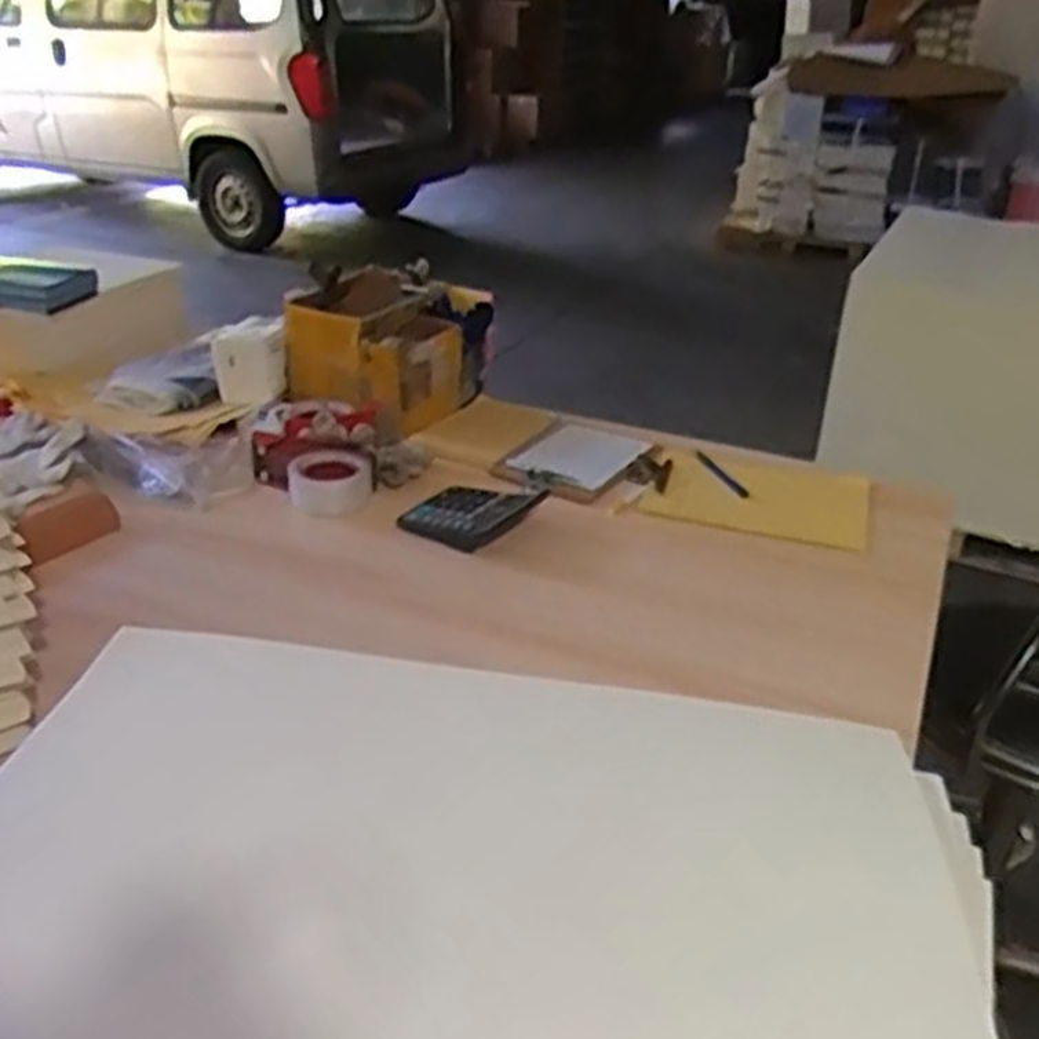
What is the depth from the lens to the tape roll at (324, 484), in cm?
121.2
